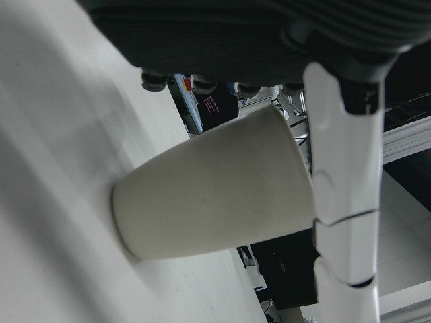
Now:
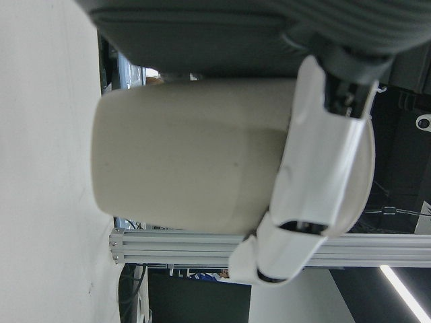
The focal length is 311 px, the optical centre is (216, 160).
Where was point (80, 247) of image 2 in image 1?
hidden
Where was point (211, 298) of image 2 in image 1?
hidden
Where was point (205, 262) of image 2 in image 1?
hidden
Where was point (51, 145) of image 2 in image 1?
[171, 140]
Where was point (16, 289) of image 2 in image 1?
[206, 255]
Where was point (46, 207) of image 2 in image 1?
hidden
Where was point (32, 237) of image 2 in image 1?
hidden
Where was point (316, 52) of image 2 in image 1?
on the gripper
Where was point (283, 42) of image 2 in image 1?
on the gripper
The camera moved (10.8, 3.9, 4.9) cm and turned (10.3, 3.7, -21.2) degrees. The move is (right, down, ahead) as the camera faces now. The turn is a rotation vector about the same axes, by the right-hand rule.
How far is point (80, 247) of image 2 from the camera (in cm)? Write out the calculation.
Same point in image 1: hidden, so can't triangulate
Depth by eye ~ 46.3 cm
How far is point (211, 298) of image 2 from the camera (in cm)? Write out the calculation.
Same point in image 1: hidden, so can't triangulate
Depth by eye ~ 100.3 cm
